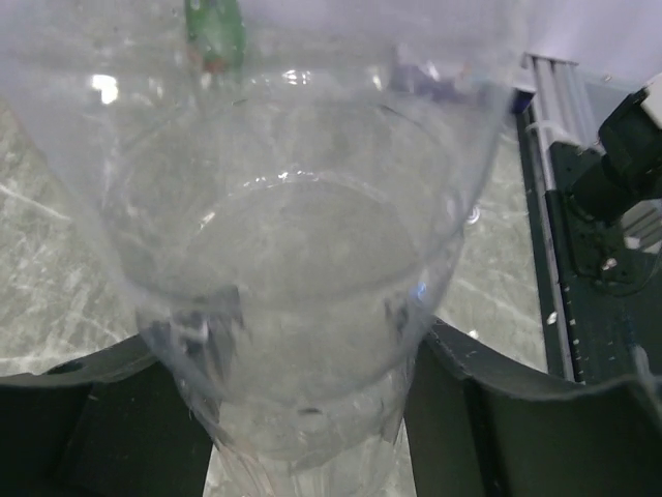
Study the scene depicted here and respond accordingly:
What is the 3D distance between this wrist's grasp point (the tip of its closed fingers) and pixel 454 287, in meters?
0.296

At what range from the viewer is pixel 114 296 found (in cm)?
36.1

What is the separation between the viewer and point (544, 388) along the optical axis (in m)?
0.065

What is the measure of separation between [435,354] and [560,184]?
487 mm

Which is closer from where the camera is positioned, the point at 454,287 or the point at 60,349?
the point at 60,349

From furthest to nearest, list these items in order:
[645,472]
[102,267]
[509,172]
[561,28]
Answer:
1. [561,28]
2. [509,172]
3. [102,267]
4. [645,472]

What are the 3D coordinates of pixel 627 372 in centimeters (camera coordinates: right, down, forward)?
(29.1, 11.8, 39.1)

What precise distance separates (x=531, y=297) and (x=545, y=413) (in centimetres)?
41.9

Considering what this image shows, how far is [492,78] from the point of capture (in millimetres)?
558

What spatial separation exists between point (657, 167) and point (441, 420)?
419 millimetres

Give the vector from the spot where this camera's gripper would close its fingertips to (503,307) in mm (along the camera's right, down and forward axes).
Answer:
(182, 39, 261)

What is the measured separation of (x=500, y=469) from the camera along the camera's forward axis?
0.061m

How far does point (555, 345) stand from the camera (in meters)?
0.397

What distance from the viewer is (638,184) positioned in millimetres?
400

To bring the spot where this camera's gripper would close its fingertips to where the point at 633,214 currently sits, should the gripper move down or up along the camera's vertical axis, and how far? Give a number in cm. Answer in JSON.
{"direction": "up", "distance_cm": 6.1}

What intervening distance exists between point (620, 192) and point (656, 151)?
0.073m

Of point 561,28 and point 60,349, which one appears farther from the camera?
point 561,28

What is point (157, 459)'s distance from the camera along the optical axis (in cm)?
8.3

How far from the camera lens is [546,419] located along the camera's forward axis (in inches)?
1.80

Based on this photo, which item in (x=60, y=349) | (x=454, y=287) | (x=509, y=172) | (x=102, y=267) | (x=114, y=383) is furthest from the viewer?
(x=509, y=172)

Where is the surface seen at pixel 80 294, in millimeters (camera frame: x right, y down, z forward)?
(-222, 39, 358)

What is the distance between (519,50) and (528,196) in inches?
11.20

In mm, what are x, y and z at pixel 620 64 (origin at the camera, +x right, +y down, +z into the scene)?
(456, -293, 629)

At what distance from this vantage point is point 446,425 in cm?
8.1

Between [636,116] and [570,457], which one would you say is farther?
[636,116]

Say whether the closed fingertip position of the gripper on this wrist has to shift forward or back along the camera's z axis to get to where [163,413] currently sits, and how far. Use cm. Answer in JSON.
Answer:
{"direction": "back", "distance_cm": 6.4}

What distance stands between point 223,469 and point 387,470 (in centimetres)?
12.8
